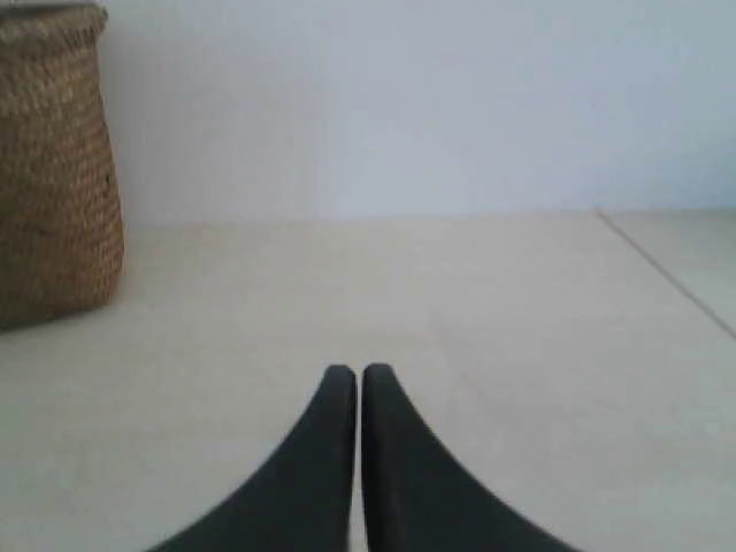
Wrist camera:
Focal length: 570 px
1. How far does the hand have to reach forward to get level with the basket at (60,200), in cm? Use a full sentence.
For the fingertips to be even with the basket at (60,200), the arm must advance 34.6 centimetres.
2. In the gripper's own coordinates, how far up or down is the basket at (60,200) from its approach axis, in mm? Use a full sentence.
For the arm to point straight at the basket at (60,200), its up/down shift in the gripper frame is 50 millimetres down.
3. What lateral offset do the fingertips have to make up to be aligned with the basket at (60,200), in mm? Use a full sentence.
The left/right gap between the gripper fingers and the basket at (60,200) measures 241 millimetres left.
